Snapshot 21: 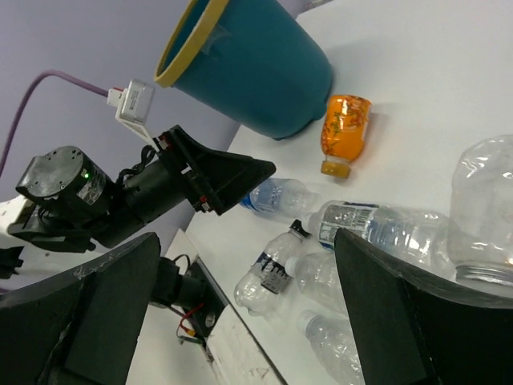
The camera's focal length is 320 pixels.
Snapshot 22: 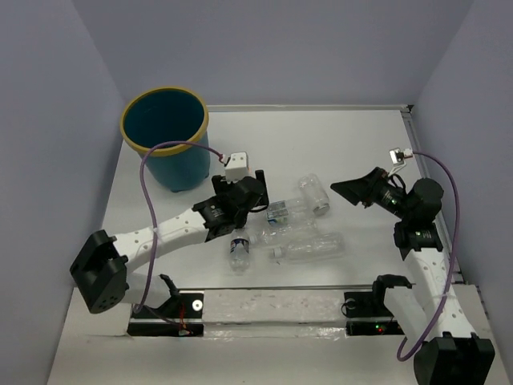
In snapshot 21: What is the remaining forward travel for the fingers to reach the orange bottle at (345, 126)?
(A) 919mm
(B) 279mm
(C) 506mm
(B) 279mm
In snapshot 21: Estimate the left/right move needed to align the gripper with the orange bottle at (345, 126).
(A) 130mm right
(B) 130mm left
(A) 130mm right
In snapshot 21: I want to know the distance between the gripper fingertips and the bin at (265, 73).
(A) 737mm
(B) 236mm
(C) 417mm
(C) 417mm
